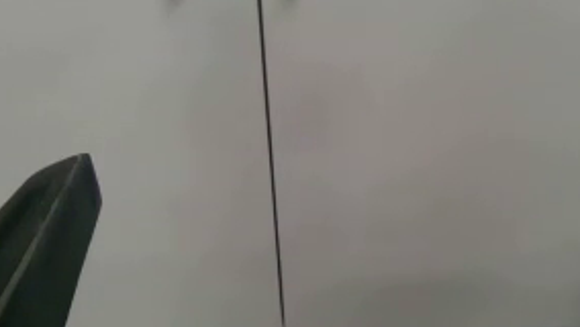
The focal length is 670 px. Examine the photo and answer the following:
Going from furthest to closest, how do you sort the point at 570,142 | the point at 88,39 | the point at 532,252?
the point at 532,252, the point at 570,142, the point at 88,39

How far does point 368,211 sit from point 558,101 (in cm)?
17.7

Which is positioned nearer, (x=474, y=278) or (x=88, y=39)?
(x=88, y=39)

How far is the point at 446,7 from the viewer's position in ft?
1.50

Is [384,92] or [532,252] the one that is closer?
[384,92]

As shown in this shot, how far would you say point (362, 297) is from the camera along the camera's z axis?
2.155 feet

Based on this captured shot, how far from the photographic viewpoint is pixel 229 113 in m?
0.51

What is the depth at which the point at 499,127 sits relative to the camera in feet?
1.72

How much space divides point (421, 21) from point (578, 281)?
343mm

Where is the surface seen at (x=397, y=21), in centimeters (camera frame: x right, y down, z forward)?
(7.3, -9.7, 46.4)

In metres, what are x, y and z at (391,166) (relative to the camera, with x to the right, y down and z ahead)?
(0.083, 0.003, 0.548)

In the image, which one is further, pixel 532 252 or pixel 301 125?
pixel 532 252

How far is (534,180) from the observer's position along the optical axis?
0.56m

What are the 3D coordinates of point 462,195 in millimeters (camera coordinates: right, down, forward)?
(148, 27, 572)

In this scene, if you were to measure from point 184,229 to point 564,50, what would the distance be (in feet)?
1.11

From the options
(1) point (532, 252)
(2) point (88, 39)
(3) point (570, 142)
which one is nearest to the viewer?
(2) point (88, 39)

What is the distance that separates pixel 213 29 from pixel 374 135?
0.15 meters

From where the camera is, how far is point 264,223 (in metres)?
0.58

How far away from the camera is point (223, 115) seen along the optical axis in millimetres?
508

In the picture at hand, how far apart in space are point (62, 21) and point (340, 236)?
292 mm

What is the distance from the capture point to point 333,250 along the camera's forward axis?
0.61m

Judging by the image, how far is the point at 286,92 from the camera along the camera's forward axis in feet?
1.64

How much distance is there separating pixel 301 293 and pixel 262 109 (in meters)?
0.22
